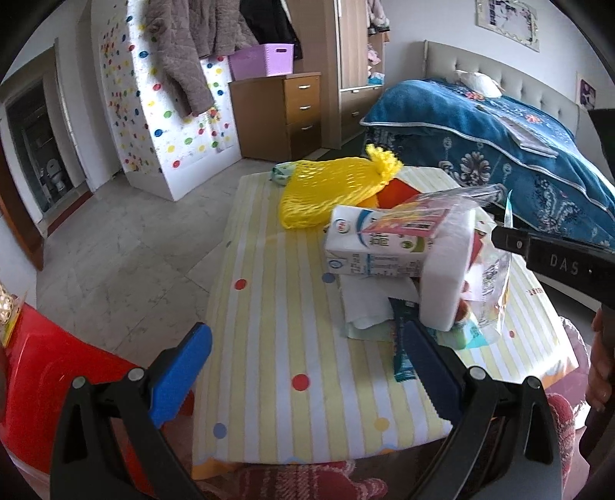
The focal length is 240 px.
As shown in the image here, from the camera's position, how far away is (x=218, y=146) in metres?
1.310

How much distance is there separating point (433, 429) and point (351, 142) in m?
1.821

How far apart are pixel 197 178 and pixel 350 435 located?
4.886 feet

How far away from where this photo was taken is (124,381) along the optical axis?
2.15 inches

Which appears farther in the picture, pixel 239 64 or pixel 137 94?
pixel 239 64

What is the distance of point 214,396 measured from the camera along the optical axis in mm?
170

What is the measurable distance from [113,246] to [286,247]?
4.211ft

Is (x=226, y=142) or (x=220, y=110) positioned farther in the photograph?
(x=226, y=142)

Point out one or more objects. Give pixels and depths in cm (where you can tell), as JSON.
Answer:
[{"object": "red plastic stool", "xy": [50, 385]}, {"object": "white foam block", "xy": [446, 277], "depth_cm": 13.3}, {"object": "dark green wrapper", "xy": [399, 350]}, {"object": "yellow foam net", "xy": [331, 192]}, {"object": "milk carton", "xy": [377, 246], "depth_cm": 20.7}, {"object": "dotted white cabinet", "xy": [173, 123], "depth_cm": 97.7}]

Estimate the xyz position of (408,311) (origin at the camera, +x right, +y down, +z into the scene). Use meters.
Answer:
(0.091, 0.046, 0.195)

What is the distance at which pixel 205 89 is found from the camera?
887 mm

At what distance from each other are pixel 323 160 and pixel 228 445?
4.979 ft

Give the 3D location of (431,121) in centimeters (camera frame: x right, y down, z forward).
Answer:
(28.9, -32.0, 42.5)

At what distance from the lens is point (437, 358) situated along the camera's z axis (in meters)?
0.074

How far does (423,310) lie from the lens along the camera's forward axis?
0.545 ft

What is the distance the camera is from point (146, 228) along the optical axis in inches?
42.59

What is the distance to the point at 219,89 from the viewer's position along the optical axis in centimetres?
111.3

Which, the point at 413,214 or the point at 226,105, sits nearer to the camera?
the point at 413,214
